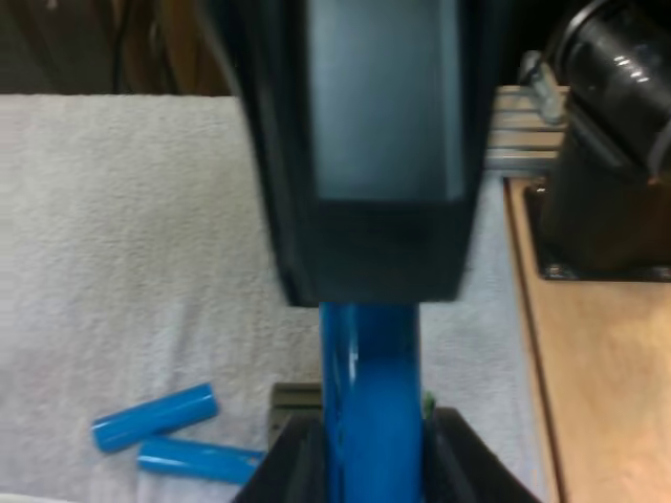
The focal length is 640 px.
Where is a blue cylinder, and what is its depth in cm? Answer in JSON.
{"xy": [370, 397], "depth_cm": 9.5}
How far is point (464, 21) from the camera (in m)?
0.073
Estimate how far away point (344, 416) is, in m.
0.095
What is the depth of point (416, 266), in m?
0.081
